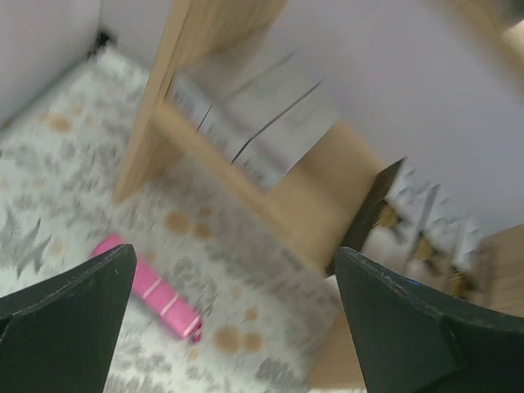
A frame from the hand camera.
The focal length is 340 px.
Does reaching the pink toothpaste carton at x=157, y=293 mean moving the hand left or right?

left

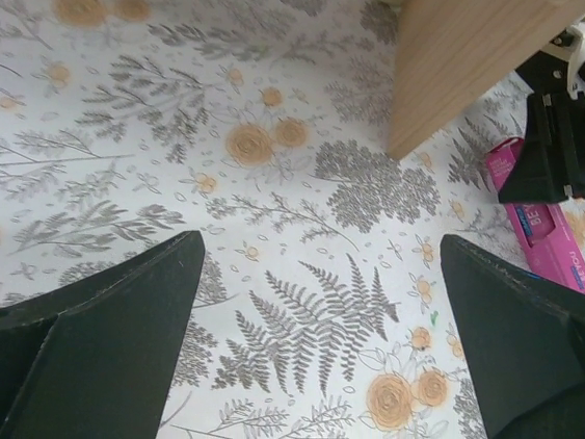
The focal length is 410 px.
Does reaching the pink carton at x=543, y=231 mean moving the hand left or right?

right

